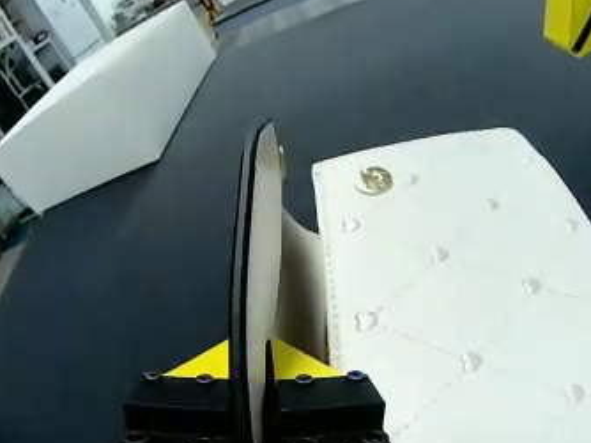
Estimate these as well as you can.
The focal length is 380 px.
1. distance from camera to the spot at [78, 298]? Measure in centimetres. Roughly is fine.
~34 cm
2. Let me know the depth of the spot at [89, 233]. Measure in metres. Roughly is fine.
~0.43 m
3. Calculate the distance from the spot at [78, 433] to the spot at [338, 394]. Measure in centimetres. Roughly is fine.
~25 cm
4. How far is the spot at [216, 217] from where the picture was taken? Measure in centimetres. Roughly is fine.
~34 cm
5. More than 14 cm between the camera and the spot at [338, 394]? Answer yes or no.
no
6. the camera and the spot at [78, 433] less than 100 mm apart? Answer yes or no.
no
